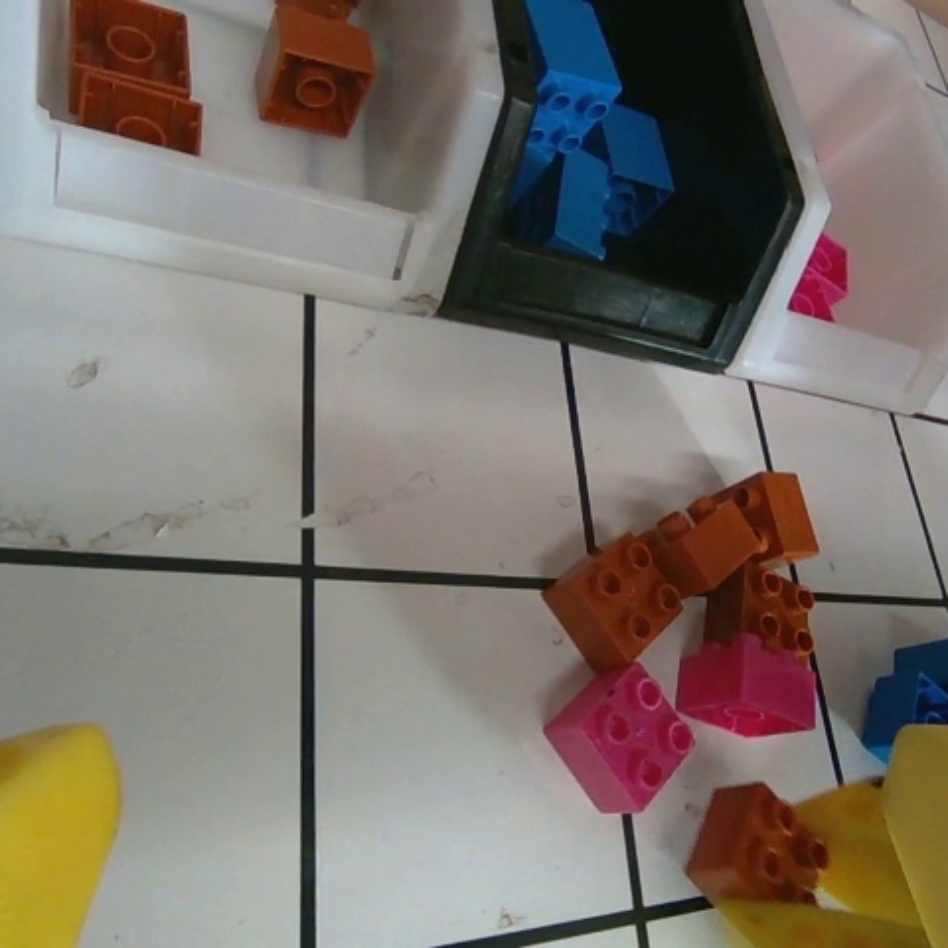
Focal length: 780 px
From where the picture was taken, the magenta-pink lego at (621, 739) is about 9 inches away.
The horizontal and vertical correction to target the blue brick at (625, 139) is 2 inches to the right and 2 inches up.
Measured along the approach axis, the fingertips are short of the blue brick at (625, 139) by 11 inches.
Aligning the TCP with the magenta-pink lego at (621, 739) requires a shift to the right.
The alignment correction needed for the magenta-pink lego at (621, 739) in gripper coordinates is 1 inch to the right and 4 inches down.
